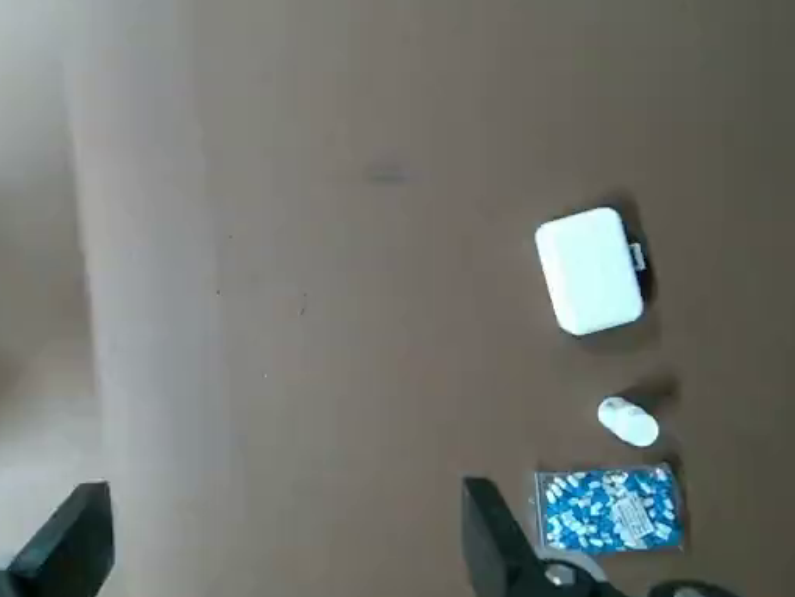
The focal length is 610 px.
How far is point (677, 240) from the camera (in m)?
0.576
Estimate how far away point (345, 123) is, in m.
0.585
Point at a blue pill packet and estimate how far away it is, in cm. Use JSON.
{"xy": [600, 512], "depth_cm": 57.6}
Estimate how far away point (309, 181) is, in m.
0.588
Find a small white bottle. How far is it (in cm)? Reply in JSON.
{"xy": [619, 415], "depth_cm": 54.8}
